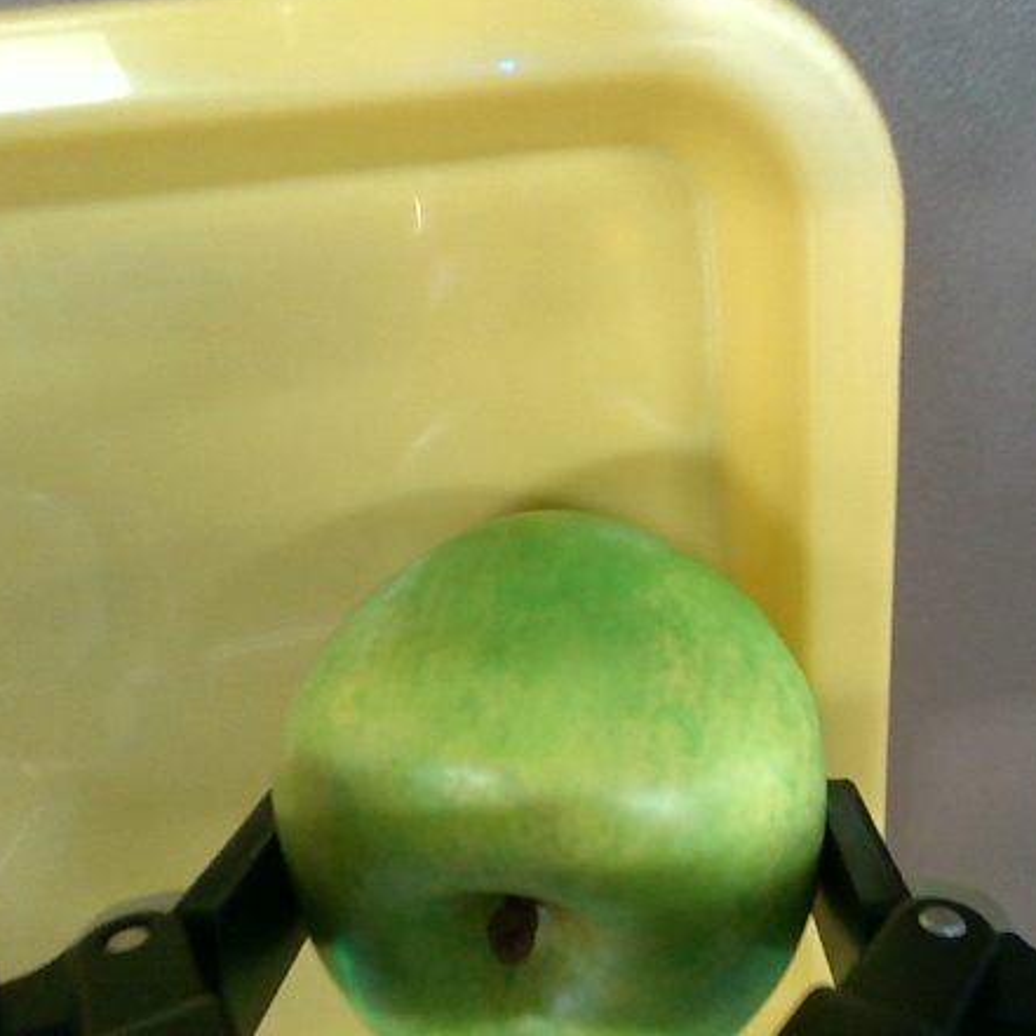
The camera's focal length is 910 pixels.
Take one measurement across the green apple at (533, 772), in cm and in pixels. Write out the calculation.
Real span ≈ 7.4 cm
Opposite edges: (280, 772), (823, 772)
Span in the image = 823 - 280 = 543 px
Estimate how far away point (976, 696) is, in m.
0.19
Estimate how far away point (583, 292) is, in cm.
14.9
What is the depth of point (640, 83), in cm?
11.7
